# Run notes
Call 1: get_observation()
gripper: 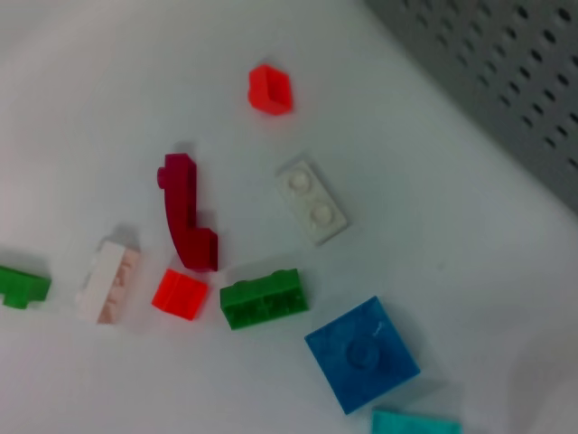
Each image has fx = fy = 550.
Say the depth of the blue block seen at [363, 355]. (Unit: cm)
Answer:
20.3 cm
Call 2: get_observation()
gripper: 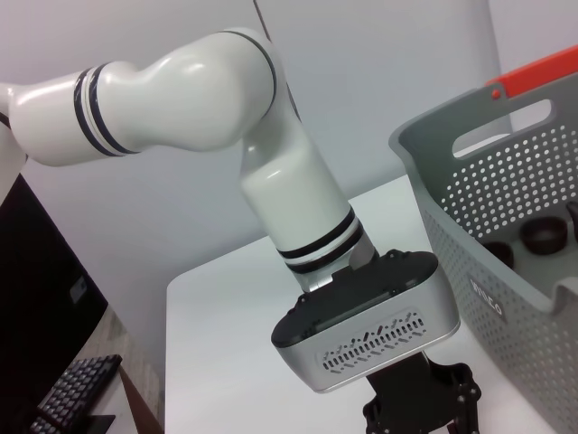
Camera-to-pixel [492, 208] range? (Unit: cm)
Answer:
60.3 cm
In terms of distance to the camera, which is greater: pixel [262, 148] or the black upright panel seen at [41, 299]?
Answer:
The black upright panel seen at [41, 299]
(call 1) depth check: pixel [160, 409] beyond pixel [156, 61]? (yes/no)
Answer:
No
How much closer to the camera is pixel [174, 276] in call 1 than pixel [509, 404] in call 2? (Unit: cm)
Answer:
24.4 cm
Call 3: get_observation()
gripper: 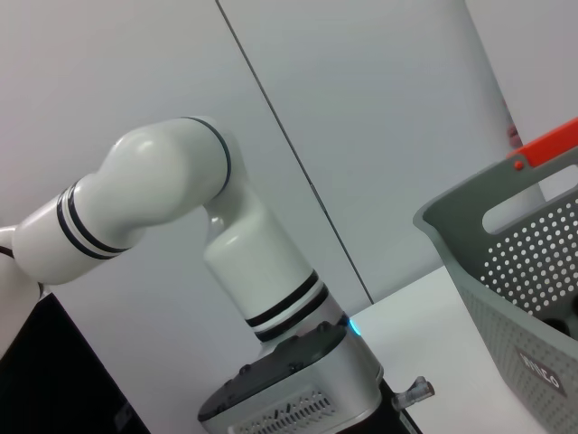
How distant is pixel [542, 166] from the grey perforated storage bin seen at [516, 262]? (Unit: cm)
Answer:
9.8 cm
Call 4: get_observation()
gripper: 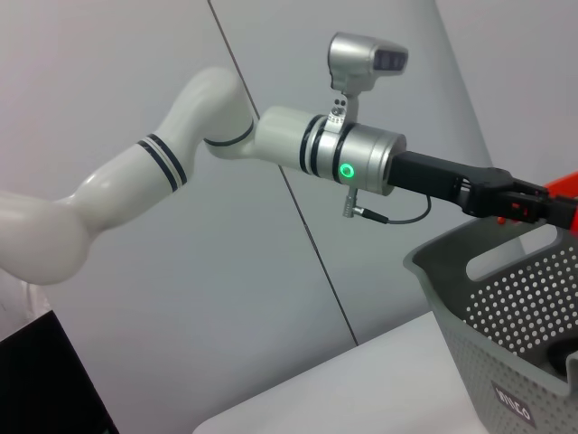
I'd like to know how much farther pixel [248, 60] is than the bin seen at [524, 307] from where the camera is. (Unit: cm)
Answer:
18.1 cm
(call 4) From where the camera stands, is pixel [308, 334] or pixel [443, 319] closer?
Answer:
Pixel [443, 319]
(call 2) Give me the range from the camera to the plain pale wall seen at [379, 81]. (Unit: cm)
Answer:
80.6 cm
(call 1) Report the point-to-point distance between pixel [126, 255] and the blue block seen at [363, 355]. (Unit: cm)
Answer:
10.1 cm
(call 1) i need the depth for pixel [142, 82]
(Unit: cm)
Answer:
24.5 cm
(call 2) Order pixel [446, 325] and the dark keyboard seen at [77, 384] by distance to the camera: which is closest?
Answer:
Pixel [446, 325]
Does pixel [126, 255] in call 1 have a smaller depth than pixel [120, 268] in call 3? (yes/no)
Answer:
Yes
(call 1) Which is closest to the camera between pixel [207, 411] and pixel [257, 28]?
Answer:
Pixel [207, 411]
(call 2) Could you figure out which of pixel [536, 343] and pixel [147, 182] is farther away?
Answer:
Pixel [147, 182]
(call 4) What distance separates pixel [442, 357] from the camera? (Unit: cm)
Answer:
72.4 cm
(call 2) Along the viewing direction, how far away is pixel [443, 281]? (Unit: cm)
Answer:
33.2 cm
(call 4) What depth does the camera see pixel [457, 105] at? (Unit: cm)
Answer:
83.5 cm
